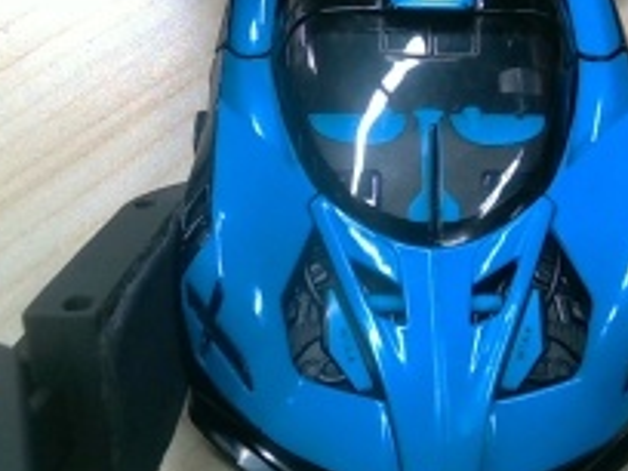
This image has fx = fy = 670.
In camera coordinates, pixel (75, 460) has a depth of 69 millimeters.
The range from the camera to pixel (420, 223) is 80 millimeters.
Looking at pixel (72, 16) and pixel (478, 146), the camera sits closer to pixel (478, 146).
The distance separating pixel (109, 346) and pixel (420, 223) is roughly 37 millimeters.
From where the picture was taken, pixel (109, 346) is about 65 millimeters away.
The camera is separated from pixel (278, 170) by 83 millimeters.
The distance from pixel (478, 146) to pixel (278, 170) is 25 millimeters.
